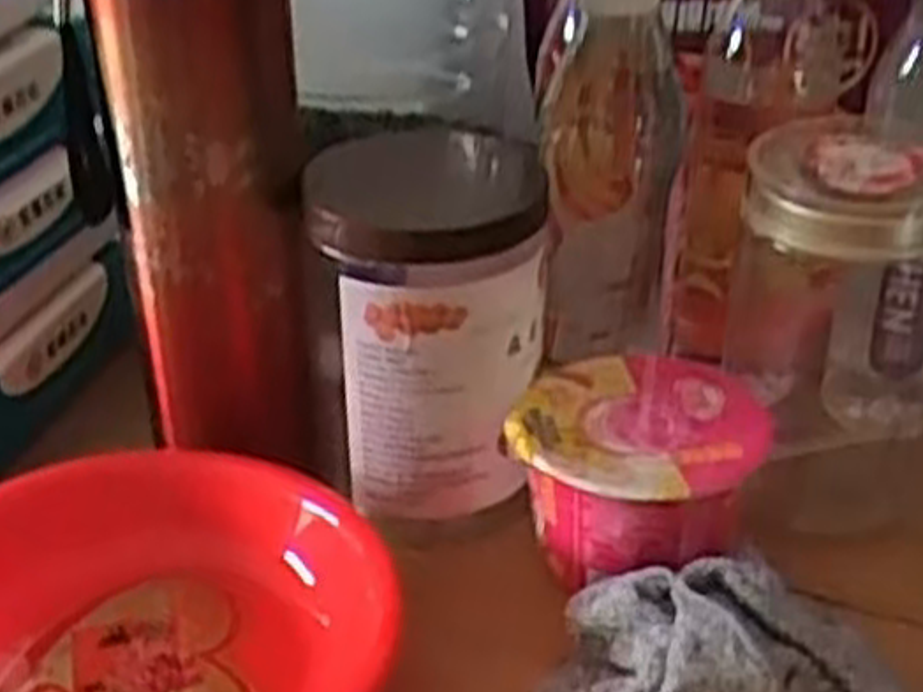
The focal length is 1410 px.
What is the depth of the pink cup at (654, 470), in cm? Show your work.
Opposite edges: (501, 438), (774, 438)
Real size ≈ 11.0 cm
Apparent size = 774 − 501 = 273 px
Distance from the camera = focal length × real size ÷ apparent size = 1410 × 11.0 ÷ 273 = 56.8 cm
